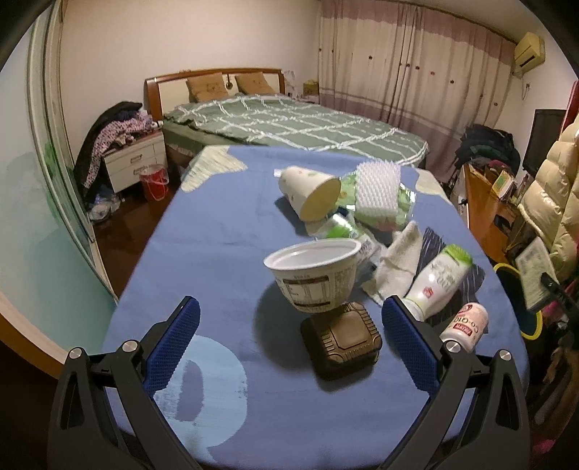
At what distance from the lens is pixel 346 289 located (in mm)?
195

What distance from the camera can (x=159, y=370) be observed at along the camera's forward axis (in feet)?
0.207

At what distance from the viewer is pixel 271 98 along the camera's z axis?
2.211m

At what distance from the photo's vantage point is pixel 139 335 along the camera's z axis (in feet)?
0.598

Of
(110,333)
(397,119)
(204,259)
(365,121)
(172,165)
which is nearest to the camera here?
(110,333)

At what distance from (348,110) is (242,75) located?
160.9 centimetres

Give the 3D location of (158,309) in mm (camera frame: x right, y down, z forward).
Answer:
(-143, 79, 210)

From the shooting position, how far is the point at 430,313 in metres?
0.196

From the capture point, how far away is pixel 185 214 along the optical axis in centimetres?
33.5

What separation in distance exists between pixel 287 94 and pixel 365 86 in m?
1.172

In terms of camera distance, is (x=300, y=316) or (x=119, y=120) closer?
(x=300, y=316)

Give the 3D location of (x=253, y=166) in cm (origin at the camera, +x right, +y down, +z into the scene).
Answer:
(-7.4, -15.6, 46.4)

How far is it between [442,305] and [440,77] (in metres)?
3.134

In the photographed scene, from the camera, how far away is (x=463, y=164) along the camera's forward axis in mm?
1665

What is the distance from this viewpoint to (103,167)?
51.56 inches

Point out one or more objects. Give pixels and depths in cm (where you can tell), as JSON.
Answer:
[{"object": "wooden desk", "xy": [485, 206]}, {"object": "white brush", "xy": [378, 186], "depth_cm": 32.8}, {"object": "small can", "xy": [466, 325]}, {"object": "held carton", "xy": [535, 274]}, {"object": "crumpled tissue", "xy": [396, 267], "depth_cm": 25.5}, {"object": "blue table", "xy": [216, 235], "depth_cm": 30.4}]

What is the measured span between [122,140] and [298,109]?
5.743ft

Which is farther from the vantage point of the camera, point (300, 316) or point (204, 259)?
point (204, 259)
